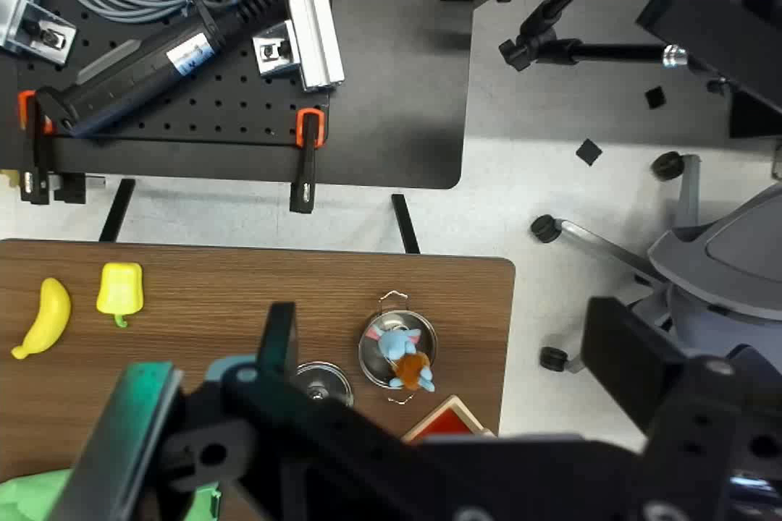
### Horizontally speaking, is the toy elephant between the banana and the left edge of the image?
A) no B) yes
A)

### Would a person facing the camera see the banana to the left of the toy elephant?
A) no B) yes
A)

### If a hand at the photo's centre retreats from the green cloth near [38, 496], does it go right or left?
A) left B) right
B)

